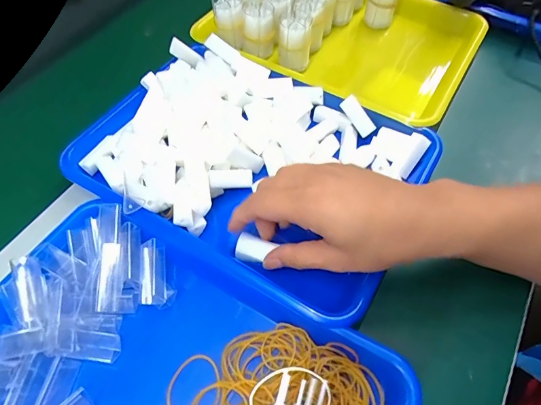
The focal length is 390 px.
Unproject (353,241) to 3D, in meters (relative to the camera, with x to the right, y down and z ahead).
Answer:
(0.060, 0.028, 0.281)

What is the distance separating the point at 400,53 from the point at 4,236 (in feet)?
2.853

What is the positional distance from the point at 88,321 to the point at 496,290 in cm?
35.2

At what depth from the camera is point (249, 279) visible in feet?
1.048

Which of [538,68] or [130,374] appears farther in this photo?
[538,68]

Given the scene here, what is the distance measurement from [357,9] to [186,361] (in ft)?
1.677

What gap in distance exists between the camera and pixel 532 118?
505 mm

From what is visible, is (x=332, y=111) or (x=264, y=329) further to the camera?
(x=332, y=111)

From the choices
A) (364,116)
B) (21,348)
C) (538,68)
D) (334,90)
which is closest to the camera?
(21,348)

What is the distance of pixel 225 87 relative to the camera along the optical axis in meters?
0.437

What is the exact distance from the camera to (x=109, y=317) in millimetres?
322

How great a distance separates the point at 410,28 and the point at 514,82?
0.520 feet

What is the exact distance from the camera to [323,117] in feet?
1.424

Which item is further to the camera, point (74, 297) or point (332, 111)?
point (332, 111)

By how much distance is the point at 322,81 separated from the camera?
65.6 cm

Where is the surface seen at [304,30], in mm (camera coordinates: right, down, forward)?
(39, -200, 451)

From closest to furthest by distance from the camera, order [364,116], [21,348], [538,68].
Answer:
[21,348], [364,116], [538,68]

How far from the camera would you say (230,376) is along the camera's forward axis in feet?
0.987

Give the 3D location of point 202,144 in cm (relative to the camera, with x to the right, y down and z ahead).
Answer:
(-6.8, -5.8, 38.7)

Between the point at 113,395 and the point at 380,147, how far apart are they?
0.337 m

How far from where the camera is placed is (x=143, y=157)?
0.388 metres

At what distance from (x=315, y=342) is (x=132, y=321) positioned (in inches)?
6.10

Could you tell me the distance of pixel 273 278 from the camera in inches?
13.25
